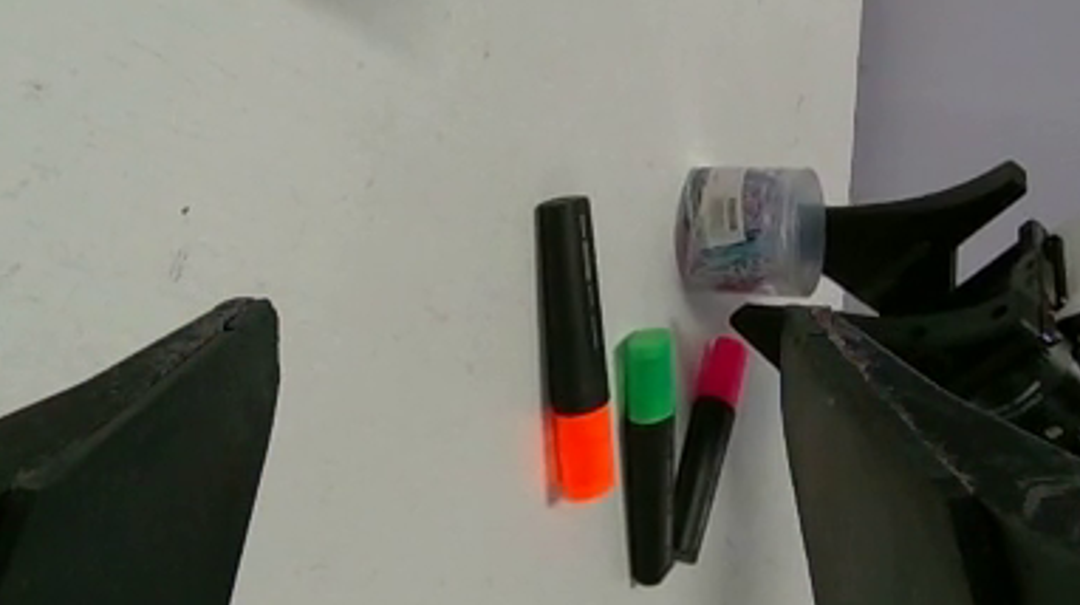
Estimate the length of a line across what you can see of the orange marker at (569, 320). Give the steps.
True span ≈ 10.7 cm
Edges: (557, 199), (589, 500)
Span in the image = √((589 − 557)² + (500 − 199)²) = 303 px
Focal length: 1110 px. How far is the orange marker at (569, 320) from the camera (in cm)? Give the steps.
Distance = focal length × true span ÷ span in the image = 1110 × 10.7 ÷ 303 = 39.2 cm
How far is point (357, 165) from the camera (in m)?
0.287
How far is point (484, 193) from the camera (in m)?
0.346
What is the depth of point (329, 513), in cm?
27.8
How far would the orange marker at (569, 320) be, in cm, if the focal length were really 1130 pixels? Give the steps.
Distance = focal length × true span ÷ span in the image = 1130 × 10.7 ÷ 303 = 39.9 cm
